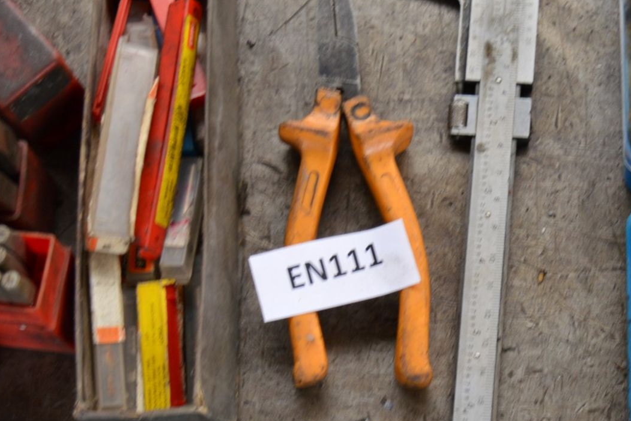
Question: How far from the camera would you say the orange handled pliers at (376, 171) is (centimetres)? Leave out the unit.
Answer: 50.8

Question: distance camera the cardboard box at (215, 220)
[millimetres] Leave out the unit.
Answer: 496

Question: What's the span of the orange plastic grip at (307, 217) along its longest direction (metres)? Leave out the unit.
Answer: 0.113

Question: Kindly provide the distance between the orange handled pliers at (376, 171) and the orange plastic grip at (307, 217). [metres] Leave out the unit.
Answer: 0.031

